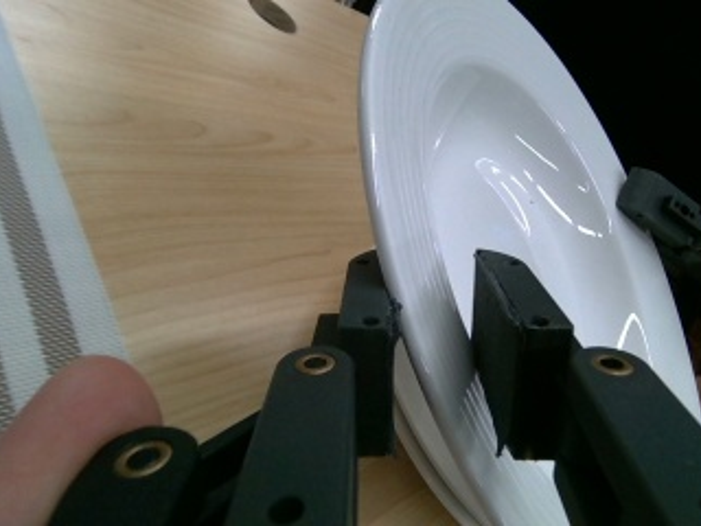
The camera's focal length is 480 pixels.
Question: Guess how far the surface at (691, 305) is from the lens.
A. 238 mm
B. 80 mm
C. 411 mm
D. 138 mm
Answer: A

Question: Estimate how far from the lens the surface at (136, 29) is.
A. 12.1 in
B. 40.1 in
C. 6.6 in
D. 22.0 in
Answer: A

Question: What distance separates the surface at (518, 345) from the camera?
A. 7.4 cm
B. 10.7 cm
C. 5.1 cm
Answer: A

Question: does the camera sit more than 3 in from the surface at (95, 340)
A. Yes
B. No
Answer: A

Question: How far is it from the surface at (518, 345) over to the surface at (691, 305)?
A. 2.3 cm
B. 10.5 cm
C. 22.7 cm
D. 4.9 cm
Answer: C

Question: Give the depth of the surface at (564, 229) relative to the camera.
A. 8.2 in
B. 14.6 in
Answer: A

